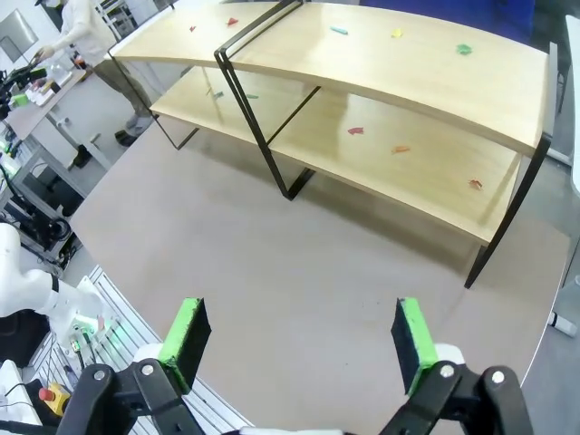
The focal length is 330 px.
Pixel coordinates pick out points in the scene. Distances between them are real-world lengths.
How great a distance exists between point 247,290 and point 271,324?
0.085 m

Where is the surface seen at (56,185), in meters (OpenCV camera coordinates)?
(-1.782, -0.294, 2.035)

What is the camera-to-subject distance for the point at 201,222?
730 millimetres

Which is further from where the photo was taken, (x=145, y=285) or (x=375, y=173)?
(x=145, y=285)

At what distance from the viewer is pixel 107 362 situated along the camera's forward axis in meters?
0.751

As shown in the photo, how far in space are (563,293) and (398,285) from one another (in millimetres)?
879

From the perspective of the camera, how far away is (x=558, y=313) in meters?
1.011

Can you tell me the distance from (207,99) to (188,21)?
0.192 m

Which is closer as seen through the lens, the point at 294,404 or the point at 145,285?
the point at 294,404

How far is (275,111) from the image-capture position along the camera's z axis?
612 millimetres

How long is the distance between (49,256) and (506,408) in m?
2.455

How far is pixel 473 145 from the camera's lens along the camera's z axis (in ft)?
1.505

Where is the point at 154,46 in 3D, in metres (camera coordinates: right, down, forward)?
(-0.269, -0.350, 0.542)

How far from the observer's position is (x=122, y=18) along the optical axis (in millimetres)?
3551

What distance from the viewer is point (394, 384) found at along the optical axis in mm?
462

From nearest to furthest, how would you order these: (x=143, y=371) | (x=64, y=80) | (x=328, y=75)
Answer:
1. (x=143, y=371)
2. (x=328, y=75)
3. (x=64, y=80)

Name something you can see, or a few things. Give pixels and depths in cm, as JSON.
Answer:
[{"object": "shelves", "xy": [389, 63], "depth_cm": 33.1}]

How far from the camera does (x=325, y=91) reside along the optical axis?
606 mm
